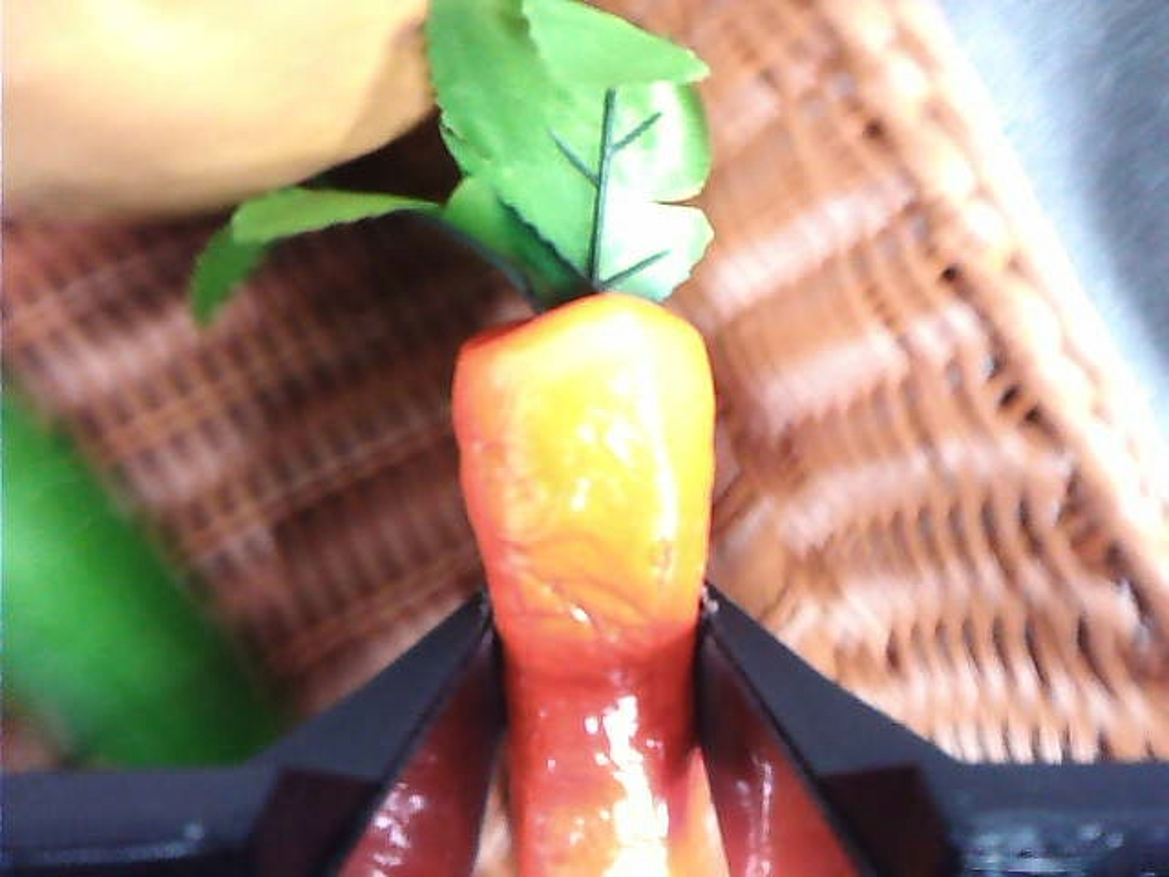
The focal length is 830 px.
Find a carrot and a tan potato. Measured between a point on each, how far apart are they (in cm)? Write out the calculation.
Carrot: pixel (581, 401), depth: about 10.2 cm
Tan potato: pixel (148, 108), depth: about 10.2 cm
Offset across the image: about 6.4 cm
Depth offset = 10.2 - 10.2 = 0.0 cm
Straight-line distance = sqrt(offset across the image^2 + depth offset^2) = sqrt(6.4^2 + 0.0^2) = 6.4 cm
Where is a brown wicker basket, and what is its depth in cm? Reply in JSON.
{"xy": [939, 510], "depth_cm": 13.5}
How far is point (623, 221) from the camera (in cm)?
11.1
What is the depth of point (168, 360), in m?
0.142
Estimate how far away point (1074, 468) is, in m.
0.117
